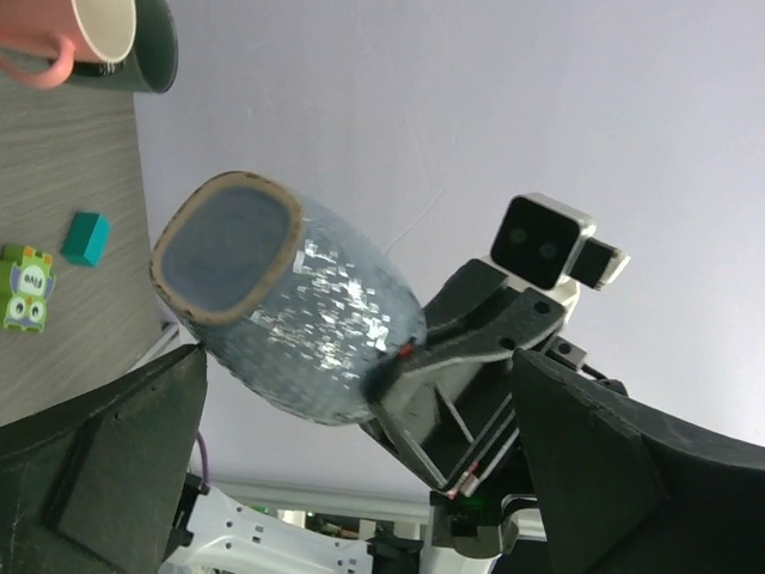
Looking at the teal block at (81, 250), you'd find the gripper off to the right in this shot.
Direction to move the gripper sideways, toward the green toy block at (22, 280): left.
